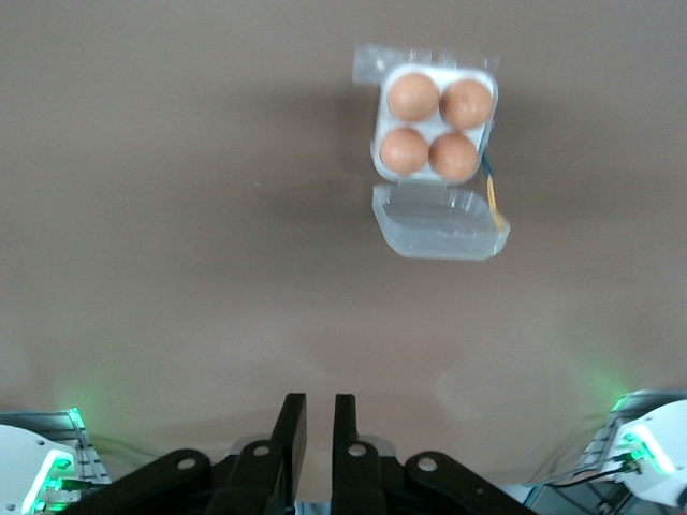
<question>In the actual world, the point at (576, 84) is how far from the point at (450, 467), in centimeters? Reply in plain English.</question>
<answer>The 3D distance between the point at (576, 84) and the point at (450, 467) comes to 41.8 centimeters.</answer>
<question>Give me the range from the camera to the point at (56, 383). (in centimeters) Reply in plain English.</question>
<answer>The point at (56, 383) has a depth from the camera of 54.0 centimeters.</answer>
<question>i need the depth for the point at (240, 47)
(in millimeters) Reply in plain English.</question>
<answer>From the viewpoint of this photo, the point at (240, 47) is 354 millimeters away.</answer>
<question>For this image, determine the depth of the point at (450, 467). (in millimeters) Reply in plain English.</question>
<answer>The z-distance from the camera to the point at (450, 467) is 109 millimeters.</answer>
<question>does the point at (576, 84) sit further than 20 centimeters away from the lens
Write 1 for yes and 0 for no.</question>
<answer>1</answer>
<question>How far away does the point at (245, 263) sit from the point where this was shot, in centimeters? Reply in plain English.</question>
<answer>The camera sees the point at (245, 263) at a depth of 47.3 centimeters.</answer>
